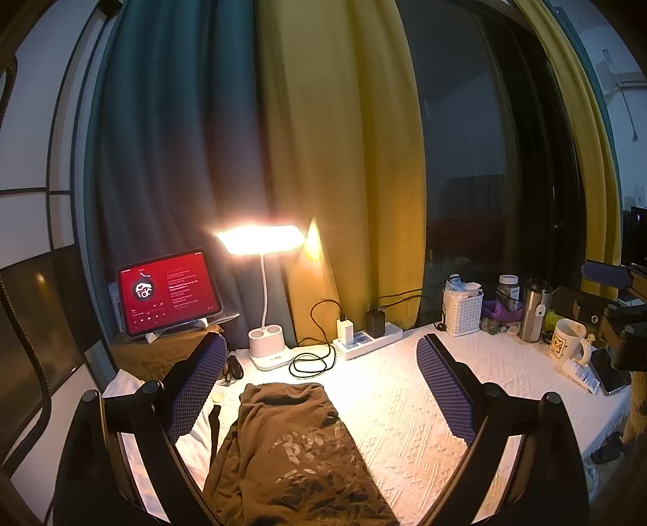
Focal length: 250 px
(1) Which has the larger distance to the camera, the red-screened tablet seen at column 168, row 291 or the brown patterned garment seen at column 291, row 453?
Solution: red-screened tablet
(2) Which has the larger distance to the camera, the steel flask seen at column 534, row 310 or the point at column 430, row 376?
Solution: steel flask seen at column 534, row 310
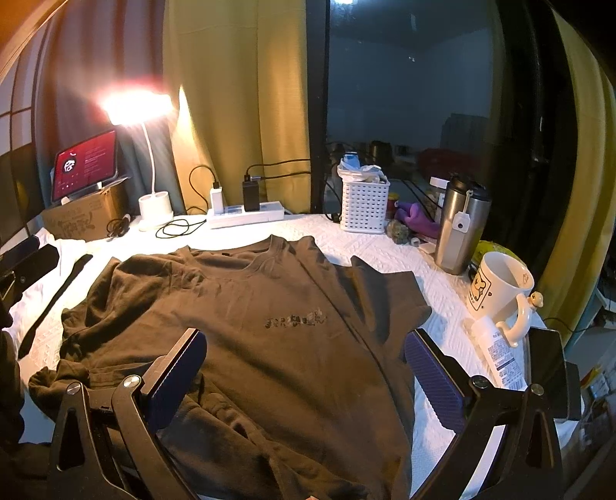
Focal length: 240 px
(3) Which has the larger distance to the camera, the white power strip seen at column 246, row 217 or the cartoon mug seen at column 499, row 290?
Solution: white power strip
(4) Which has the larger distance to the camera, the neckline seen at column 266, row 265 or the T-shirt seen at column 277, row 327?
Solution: neckline
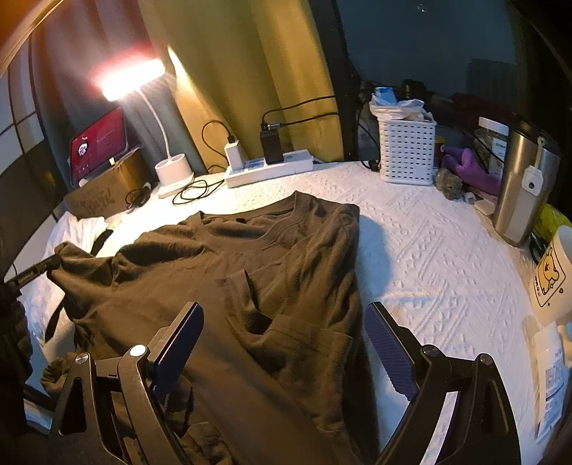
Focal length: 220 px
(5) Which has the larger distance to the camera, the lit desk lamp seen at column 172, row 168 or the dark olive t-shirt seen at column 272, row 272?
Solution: lit desk lamp
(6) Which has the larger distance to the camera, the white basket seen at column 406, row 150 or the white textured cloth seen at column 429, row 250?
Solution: white basket
